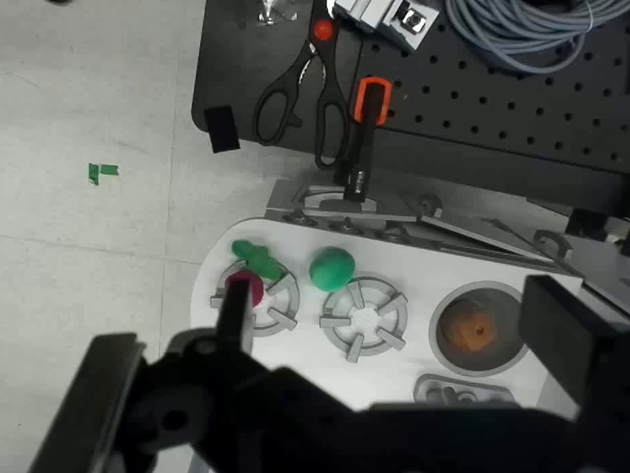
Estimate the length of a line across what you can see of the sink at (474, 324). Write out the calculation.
Actual size ≈ 15.2 cm
Edges: (470, 283), (481, 376)
Apparent size = √((481 − 470)² + (376 − 283)²) = 94 px
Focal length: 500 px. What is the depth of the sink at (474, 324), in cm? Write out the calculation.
Depth = focal length × actual size ÷ apparent size = 500 × 15.2 ÷ 94 = 80.9 cm
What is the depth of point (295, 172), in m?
1.22
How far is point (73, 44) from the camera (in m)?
1.16
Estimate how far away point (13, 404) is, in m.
1.44
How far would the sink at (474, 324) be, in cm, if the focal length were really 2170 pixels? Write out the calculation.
Depth = focal length × actual size ÷ apparent size = 2170 × 15.2 ÷ 94 = 350.9 cm
